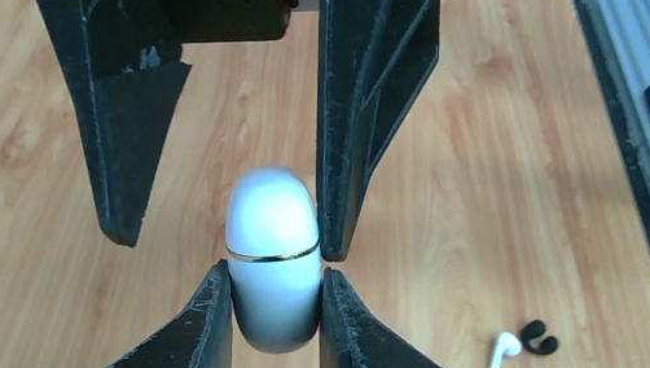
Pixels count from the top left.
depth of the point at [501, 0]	69.7 cm.
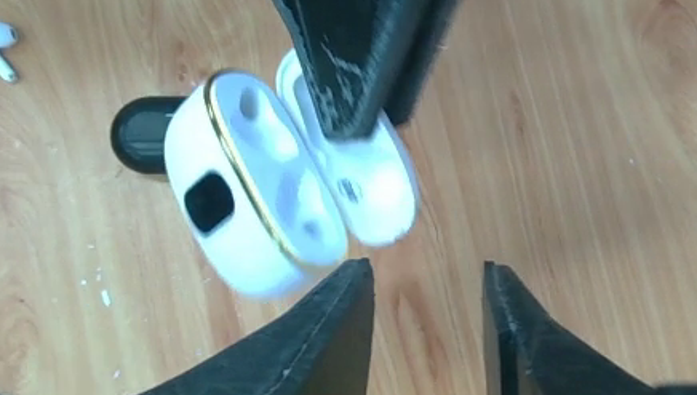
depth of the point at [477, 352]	35.7 cm.
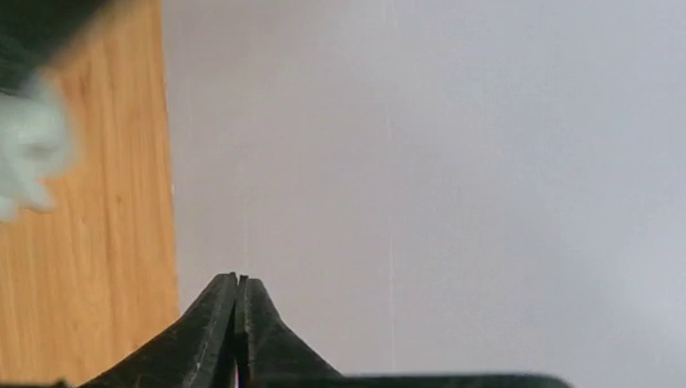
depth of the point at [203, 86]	57.9 cm.
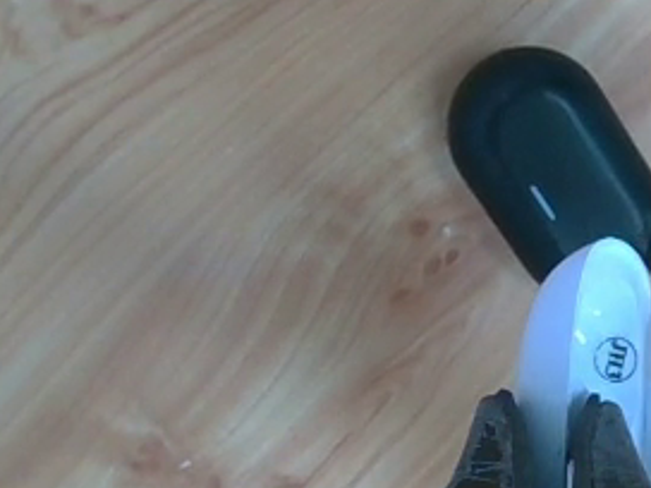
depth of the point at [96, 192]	27.1 cm.
